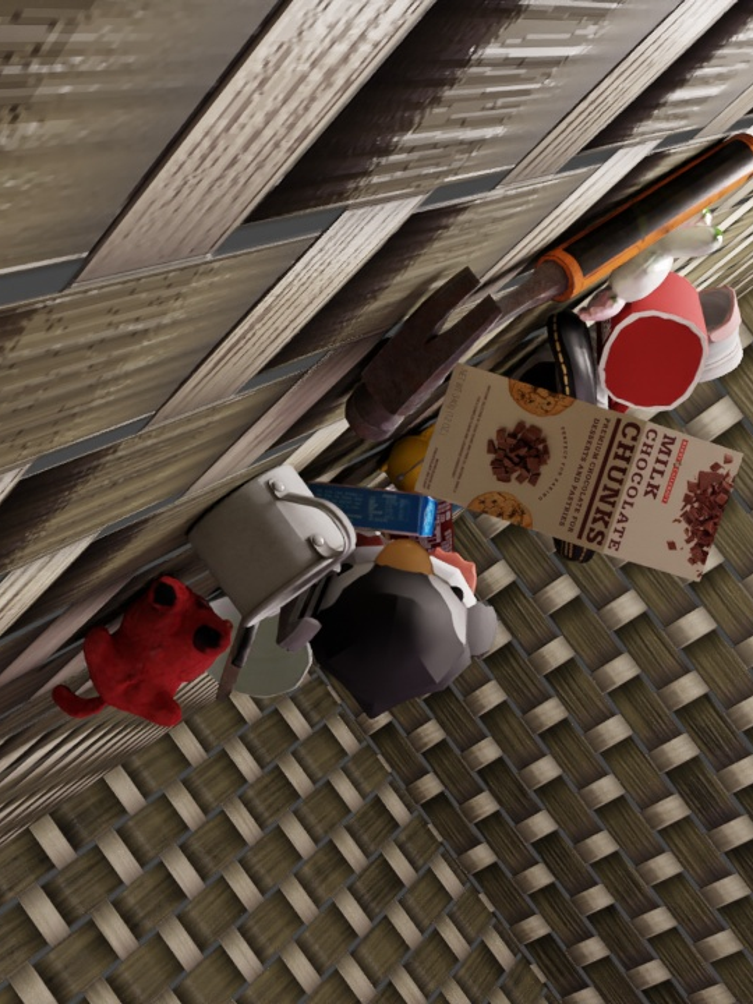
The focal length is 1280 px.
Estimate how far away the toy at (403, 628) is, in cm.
91.9
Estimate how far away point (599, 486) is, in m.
0.872
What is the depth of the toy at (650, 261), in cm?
95.5
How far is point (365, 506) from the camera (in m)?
0.978
